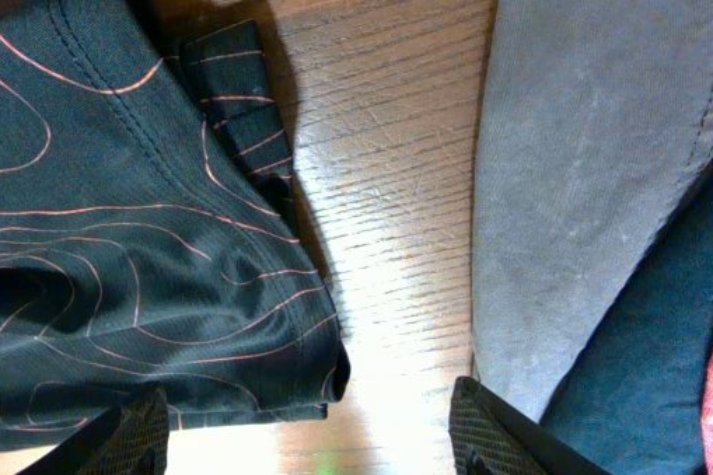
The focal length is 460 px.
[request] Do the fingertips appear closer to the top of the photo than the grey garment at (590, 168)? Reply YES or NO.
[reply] NO.
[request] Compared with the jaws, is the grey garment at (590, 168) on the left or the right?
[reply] Right, as far as I can tell.
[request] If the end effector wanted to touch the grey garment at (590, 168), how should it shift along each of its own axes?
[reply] It's 0.084 meters to the right, 0.038 meters up and 0.059 meters forward in the gripper's frame.
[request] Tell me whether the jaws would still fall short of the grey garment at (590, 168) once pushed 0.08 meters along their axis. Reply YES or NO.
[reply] NO.
